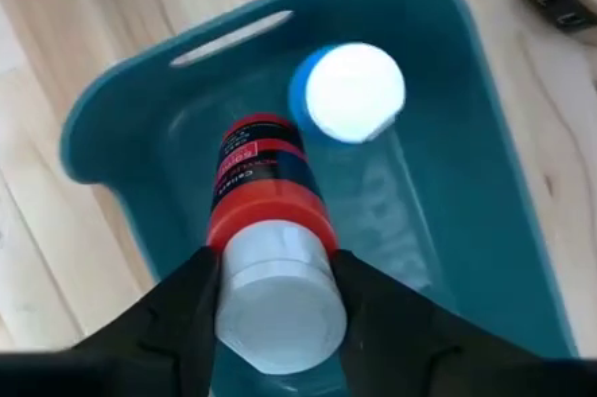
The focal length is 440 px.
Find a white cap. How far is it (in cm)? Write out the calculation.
Pixel: (349, 90)
Opposite edges: (319, 127), (389, 56)
Size in the image = √((389 − 319)² + (127 − 56)²) = 100 px
Actual size ≈ 2.5 cm
Distance from the camera = focal length × actual size / size in the image = 440 × 2.5 / 100 = 11.0 cm
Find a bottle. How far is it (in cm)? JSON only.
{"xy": [260, 197], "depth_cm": 10.6}
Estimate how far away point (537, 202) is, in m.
0.219
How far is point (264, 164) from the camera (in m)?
0.121
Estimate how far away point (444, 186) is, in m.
0.197
